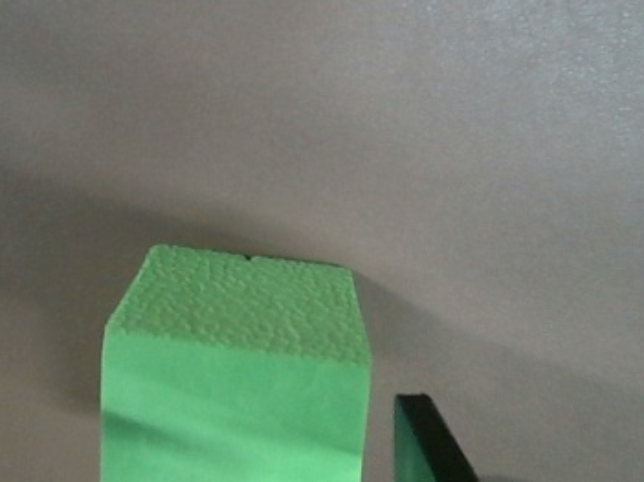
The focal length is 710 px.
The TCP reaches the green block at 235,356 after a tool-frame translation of 1.1 cm right, 1.5 cm up and 0.7 cm back.
